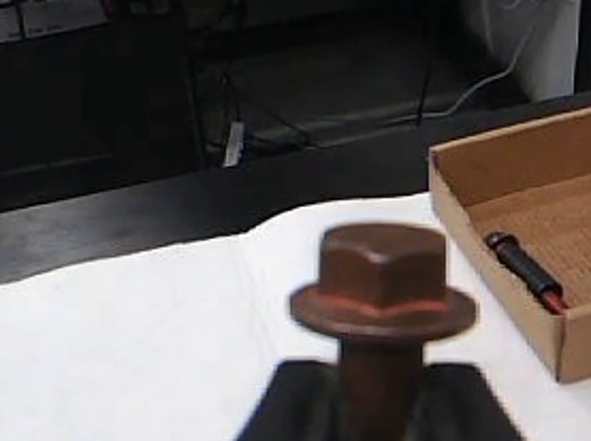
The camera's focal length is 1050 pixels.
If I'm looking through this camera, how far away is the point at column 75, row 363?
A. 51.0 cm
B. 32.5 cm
A.
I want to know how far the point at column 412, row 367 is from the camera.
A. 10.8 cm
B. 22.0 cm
A.
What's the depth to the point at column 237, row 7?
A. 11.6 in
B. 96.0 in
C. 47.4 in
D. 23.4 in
B.
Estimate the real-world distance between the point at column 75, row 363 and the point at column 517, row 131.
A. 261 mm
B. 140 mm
A.
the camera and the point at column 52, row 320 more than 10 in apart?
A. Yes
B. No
A.
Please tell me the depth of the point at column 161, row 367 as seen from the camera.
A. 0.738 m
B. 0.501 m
B.
